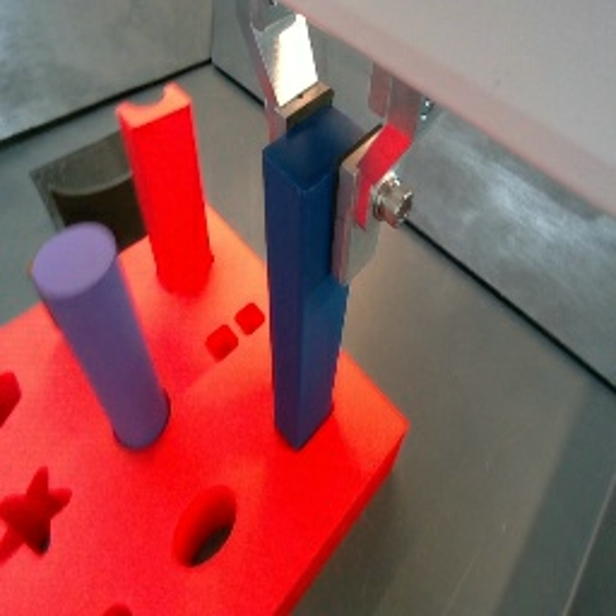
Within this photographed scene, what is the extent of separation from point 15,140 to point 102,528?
44.3 cm

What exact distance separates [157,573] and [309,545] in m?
0.078

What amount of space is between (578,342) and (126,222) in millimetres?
422

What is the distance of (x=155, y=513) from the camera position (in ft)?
0.670

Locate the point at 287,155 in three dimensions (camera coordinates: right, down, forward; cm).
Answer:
(-0.4, -3.8, 12.4)

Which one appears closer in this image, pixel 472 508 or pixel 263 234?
pixel 472 508

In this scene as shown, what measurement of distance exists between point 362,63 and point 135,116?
0.327m

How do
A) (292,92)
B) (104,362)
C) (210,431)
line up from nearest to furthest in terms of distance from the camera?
(292,92) → (104,362) → (210,431)

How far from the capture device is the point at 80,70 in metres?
0.501

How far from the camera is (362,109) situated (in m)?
0.449

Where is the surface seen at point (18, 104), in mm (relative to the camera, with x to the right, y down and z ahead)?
(-350, -192, 463)

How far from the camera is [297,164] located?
0.399 feet

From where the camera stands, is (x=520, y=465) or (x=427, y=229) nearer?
(x=520, y=465)

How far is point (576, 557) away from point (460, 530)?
0.075 metres

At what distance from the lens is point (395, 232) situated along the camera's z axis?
40.7 cm

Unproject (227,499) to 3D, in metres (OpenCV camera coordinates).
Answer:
(-0.043, 0.083, 0.221)

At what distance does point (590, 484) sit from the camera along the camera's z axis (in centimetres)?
27.3

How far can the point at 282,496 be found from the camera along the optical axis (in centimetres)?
21.2

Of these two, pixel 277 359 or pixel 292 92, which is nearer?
pixel 292 92

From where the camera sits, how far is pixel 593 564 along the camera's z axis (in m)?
0.244

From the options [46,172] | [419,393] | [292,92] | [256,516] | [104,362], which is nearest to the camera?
[292,92]

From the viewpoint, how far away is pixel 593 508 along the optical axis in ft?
0.867

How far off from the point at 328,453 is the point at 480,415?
0.146 meters
